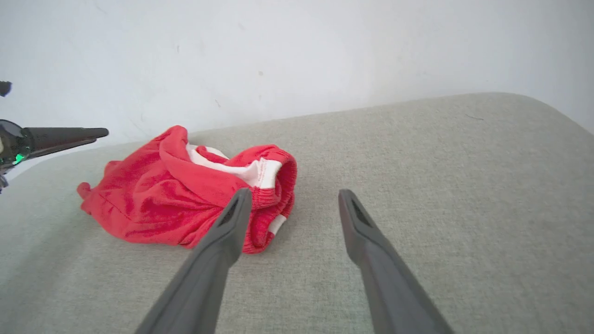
| measured depth of the spot at (77, 77) | 0.523 m |
| the spot at (286, 159) vs the spot at (359, 91) nearer | The spot at (286, 159) |
| spatial distance the spot at (53, 192) to the spot at (181, 30) | 0.353 m |
| the spot at (181, 30) depth | 0.425 m |
| camera depth of the spot at (328, 83) | 0.465 m |
| the spot at (158, 73) vs the spot at (53, 192) nearer | The spot at (53, 192) |
| dist the spot at (286, 159) to the spot at (359, 91) | 0.365 m |
| estimated 3D distance, the spot at (158, 73) to the spot at (328, 83) | 0.372 m |
